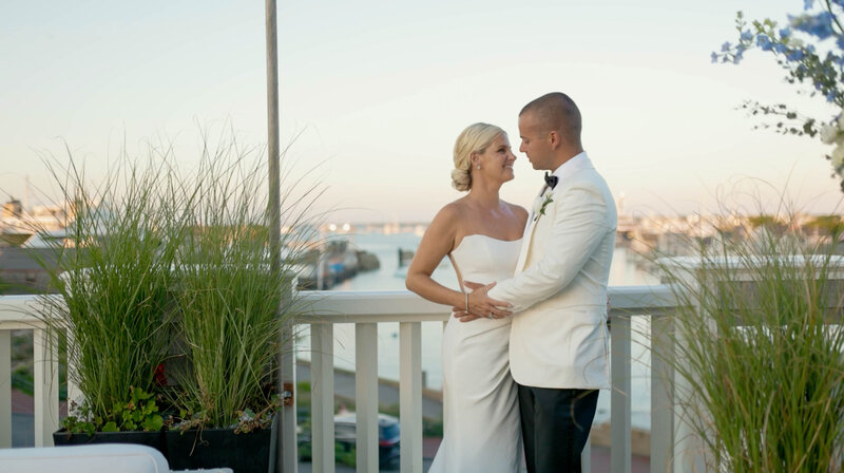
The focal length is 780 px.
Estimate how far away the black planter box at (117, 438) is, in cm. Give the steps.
Endpoints: (54, 433), (165, 445)
Real size ≈ 35.1 cm
Apparent size = √((165 - 54)² + (445 - 433)²) = 112 px
Depth = focal length × real size / apparent size = 780 × 35.1 / 112 = 244.4 cm
